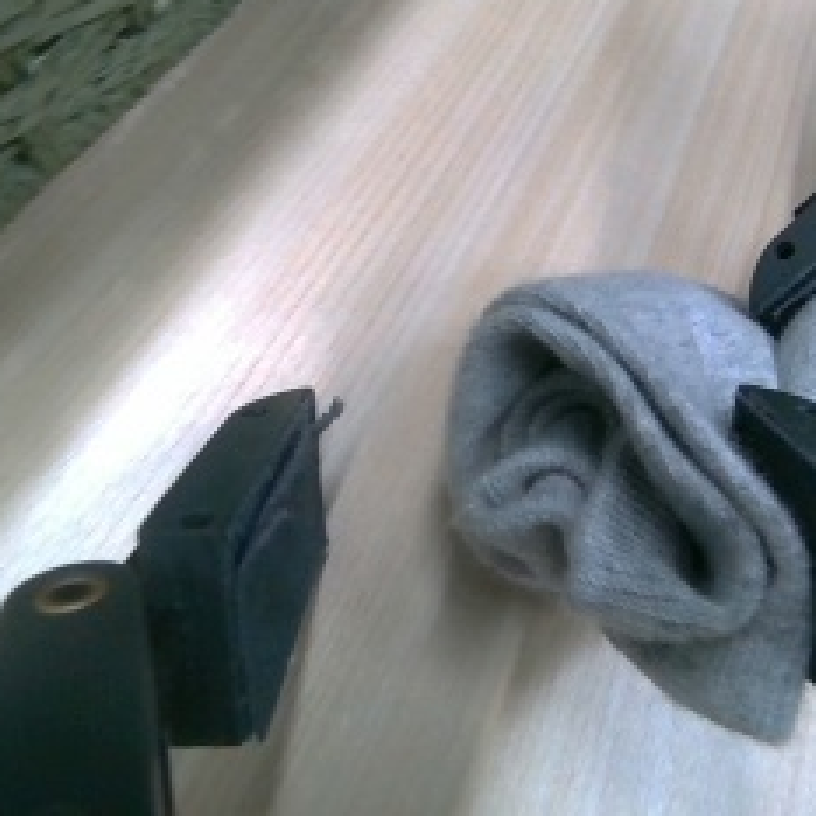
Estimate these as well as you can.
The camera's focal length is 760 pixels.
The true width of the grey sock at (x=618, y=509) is 0.035 m.
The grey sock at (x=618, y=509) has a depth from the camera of 0.079 m.
